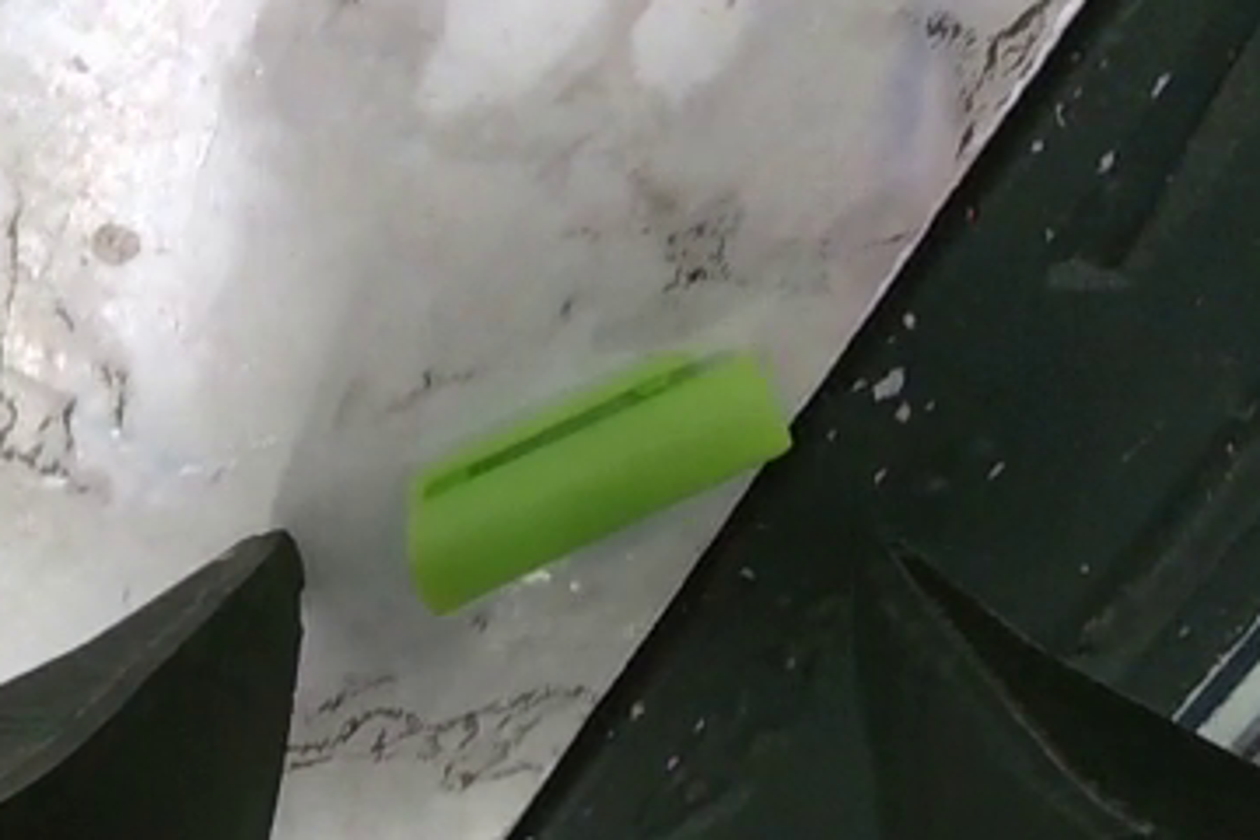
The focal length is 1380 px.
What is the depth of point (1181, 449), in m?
0.152
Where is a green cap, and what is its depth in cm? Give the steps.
Position in the image: (596, 474)
Endpoints: (408, 552), (769, 382)
Apparent span = √((769 - 408)² + (552 - 382)²) = 399 px
Real span ≈ 4.2 cm
Depth = focal length × real span / apparent span = 1380 × 4.2 / 399 = 14.5 cm
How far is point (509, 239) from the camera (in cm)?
13.8
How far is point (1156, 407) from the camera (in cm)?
14.9
